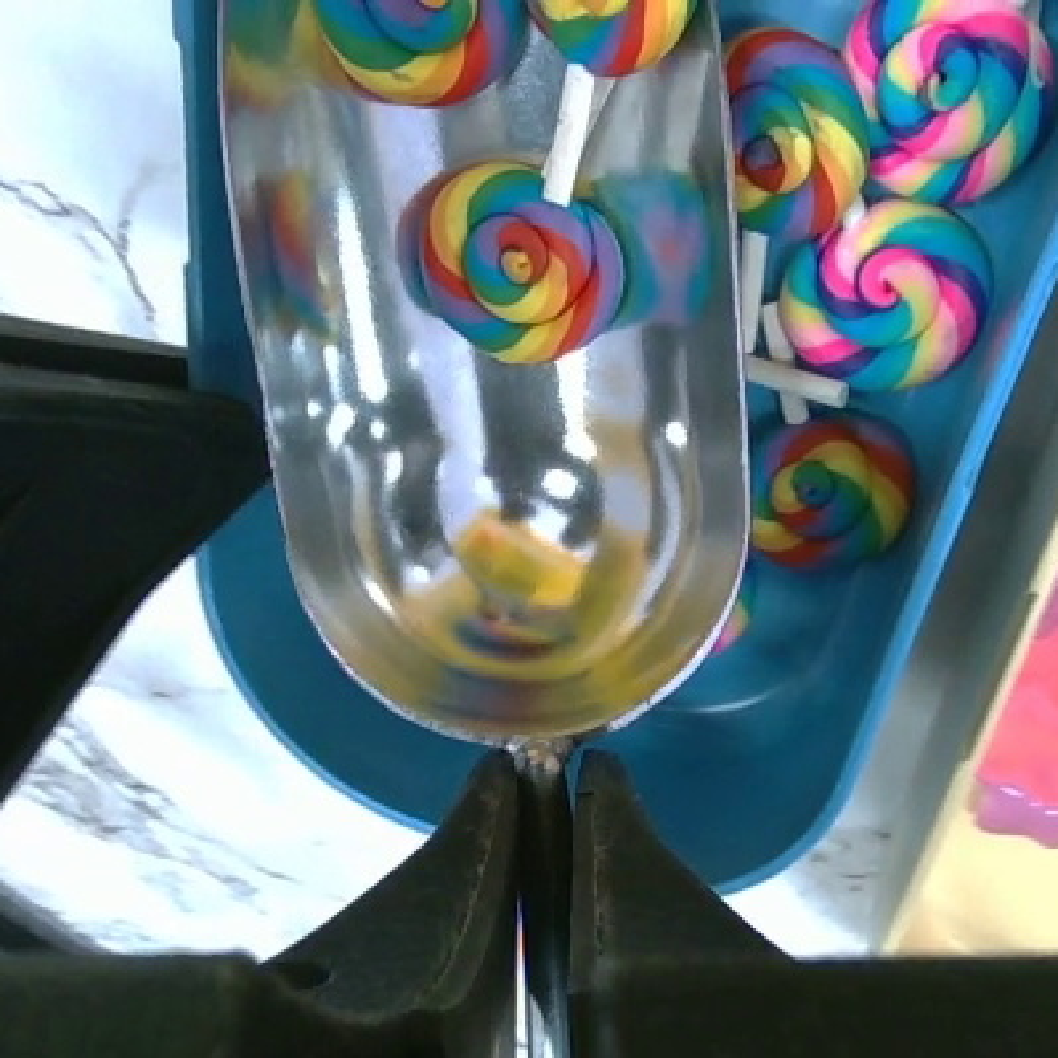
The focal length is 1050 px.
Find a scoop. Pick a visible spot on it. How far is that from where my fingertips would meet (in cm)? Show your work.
Where the fingertips would meet: at (558, 780), depth ≈ 14.9 cm
Scoop: at (521, 536), depth ≈ 13.7 cm
Forward = object depth − fingertip depth = 13.7 − 14.9 = -1.2 cm
Right of the fingertips ≈ -0.4 cm
Down from the fingertips ≈ -3.3 cm
Distance = √(forward² + right² + down²) = √((-1.2)² + (-0.4)² + (-3.3)²) = 3.5 cm
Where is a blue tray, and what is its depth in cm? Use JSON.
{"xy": [749, 757], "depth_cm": 17.0}
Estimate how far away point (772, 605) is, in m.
0.167
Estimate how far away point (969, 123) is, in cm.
12.1
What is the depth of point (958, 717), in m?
0.146
